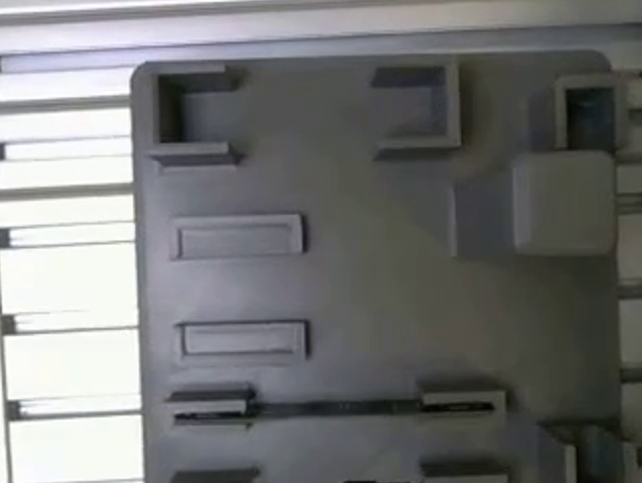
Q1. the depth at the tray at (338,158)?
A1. Approx. 13.9 inches

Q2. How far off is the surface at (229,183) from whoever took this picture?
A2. Approx. 13.8 inches

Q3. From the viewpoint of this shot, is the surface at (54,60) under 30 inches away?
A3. Yes

